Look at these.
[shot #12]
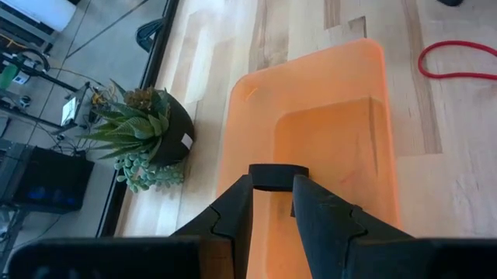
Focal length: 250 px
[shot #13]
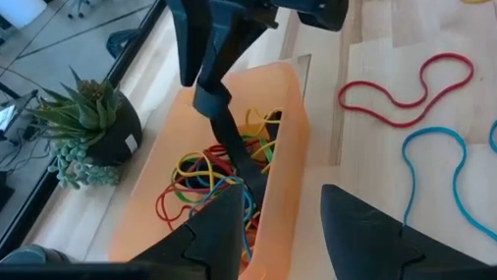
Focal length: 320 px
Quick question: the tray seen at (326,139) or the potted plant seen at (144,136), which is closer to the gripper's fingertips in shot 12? tray
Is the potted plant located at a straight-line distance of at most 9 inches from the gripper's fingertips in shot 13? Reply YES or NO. NO
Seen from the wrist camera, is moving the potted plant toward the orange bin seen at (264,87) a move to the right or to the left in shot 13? right
